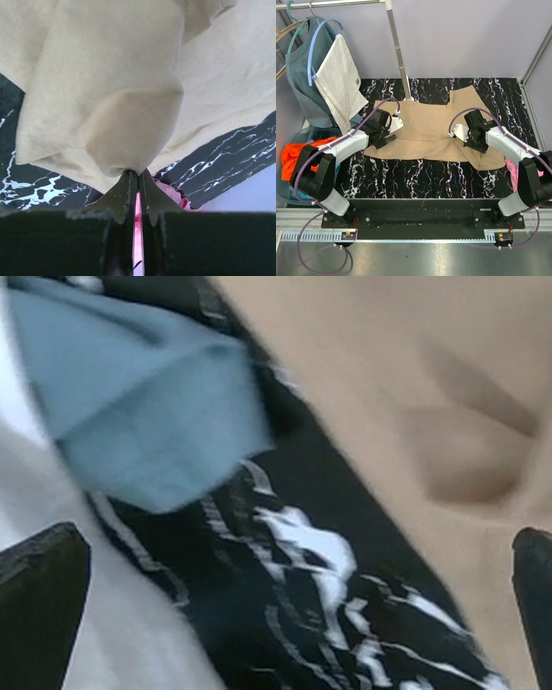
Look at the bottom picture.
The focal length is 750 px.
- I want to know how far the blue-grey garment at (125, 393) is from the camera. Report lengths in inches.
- ~10 in
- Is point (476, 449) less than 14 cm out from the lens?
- no
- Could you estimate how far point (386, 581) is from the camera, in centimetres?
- ~25 cm
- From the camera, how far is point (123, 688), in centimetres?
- ~24 cm
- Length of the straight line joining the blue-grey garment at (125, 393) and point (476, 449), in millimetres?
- ~127 mm
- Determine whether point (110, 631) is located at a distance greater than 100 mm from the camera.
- yes
